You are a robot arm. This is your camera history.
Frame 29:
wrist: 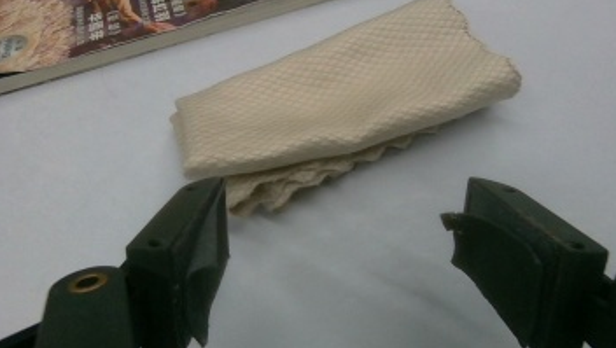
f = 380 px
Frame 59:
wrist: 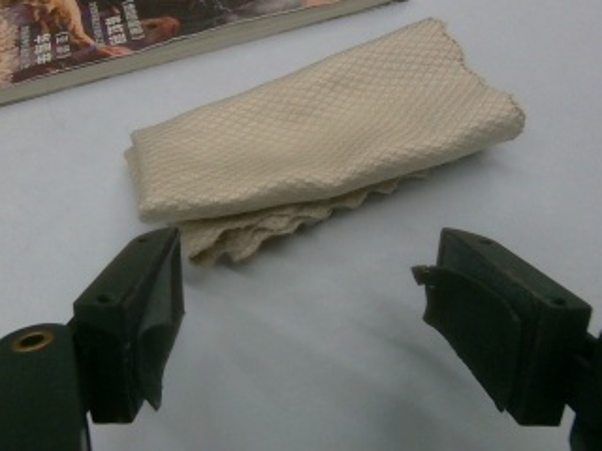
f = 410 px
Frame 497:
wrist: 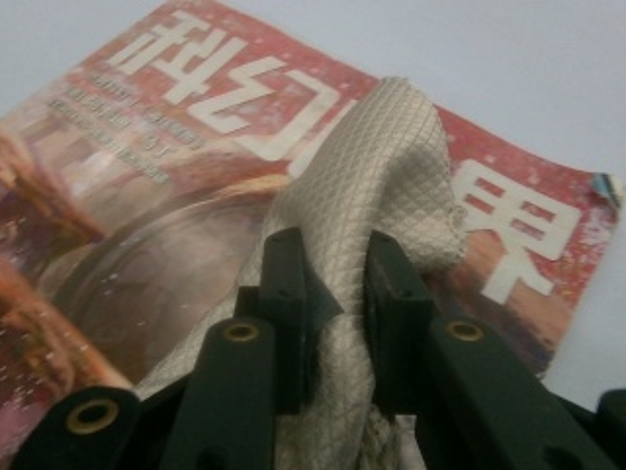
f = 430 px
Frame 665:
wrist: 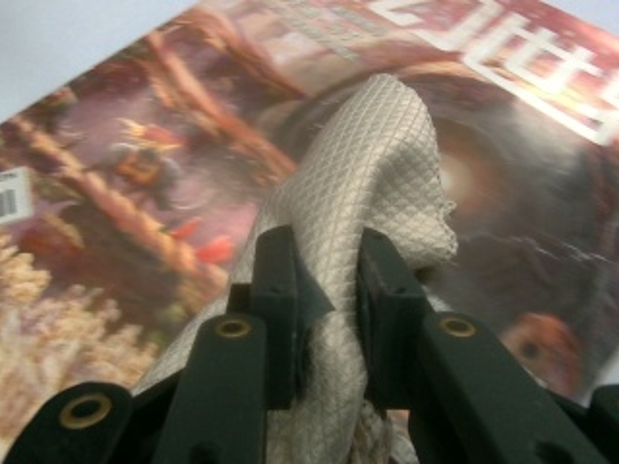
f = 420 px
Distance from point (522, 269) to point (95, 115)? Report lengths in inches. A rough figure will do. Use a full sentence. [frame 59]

The vector from point (95, 115) to point (522, 269) has a length of 6 in.

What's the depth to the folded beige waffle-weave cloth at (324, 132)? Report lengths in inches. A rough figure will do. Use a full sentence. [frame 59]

The distance from the camera to the folded beige waffle-weave cloth at (324, 132) comes out to 6 in.

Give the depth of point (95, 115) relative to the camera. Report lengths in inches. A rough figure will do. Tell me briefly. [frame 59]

The z-distance from the camera to point (95, 115) is 7 in.

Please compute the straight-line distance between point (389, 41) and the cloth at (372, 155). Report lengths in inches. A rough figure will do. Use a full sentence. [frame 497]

A straight line from point (389, 41) to the cloth at (372, 155) would be 4 in long.

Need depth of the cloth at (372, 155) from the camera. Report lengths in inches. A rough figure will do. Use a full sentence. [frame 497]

As far as I can tell, the cloth at (372, 155) is 4 in from the camera.

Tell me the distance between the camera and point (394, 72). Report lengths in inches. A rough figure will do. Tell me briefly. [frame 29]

The range from the camera to point (394, 72) is 6 in.

